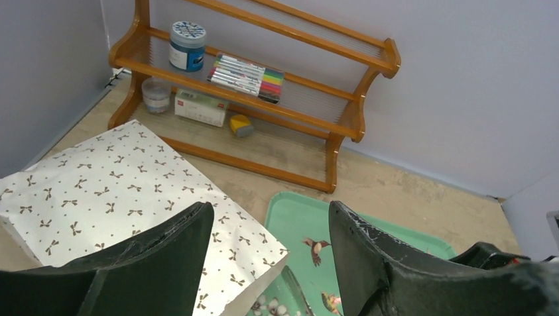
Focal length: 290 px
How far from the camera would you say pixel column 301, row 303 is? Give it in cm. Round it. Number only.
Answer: 48
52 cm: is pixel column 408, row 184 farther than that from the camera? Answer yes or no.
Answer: Yes.
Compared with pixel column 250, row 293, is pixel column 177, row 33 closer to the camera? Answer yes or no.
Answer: No.
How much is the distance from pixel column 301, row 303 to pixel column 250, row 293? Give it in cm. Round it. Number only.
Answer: 16
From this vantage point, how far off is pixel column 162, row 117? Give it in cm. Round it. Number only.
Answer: 65
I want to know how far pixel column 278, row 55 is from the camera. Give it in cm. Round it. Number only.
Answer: 63
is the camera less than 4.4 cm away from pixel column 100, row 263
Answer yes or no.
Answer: No.
